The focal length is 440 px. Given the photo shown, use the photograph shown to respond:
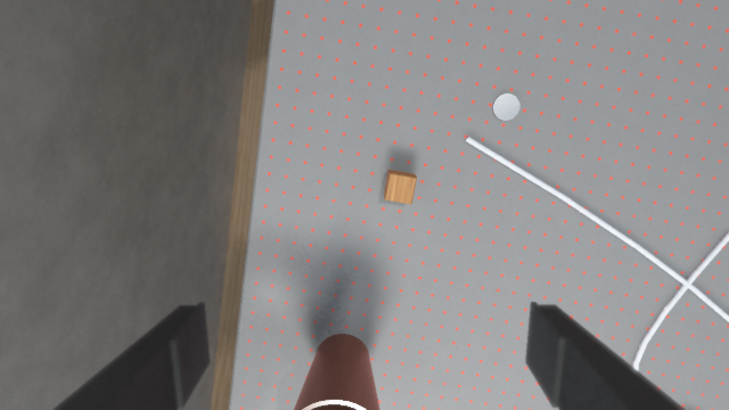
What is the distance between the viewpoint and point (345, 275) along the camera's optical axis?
0.358 metres

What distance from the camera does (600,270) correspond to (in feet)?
1.169

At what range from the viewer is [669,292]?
36.0 cm

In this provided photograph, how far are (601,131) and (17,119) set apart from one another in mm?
455

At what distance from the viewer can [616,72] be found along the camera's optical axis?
32.4 centimetres

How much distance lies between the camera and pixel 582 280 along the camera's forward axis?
0.358 m

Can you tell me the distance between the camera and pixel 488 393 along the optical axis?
38.0cm

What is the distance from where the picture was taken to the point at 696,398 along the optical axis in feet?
1.250

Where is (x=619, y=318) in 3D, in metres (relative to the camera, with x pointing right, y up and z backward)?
(0.211, -0.094, -0.365)

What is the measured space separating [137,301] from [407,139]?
48.3 cm

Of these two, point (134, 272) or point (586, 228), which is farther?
point (134, 272)

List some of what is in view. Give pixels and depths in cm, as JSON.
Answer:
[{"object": "cup", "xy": [340, 377], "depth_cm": 29.7}, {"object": "block", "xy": [400, 187], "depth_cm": 32.1}, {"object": "coin", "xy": [506, 107], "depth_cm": 32.7}]

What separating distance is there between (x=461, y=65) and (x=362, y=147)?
9.4 centimetres

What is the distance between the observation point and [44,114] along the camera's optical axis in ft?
1.242

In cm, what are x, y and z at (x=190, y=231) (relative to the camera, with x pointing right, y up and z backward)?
(-30.8, -4.8, -78.2)

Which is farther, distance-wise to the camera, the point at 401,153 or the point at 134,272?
the point at 134,272

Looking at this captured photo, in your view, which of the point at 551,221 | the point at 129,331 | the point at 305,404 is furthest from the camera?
the point at 129,331

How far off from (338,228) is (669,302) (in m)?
0.276
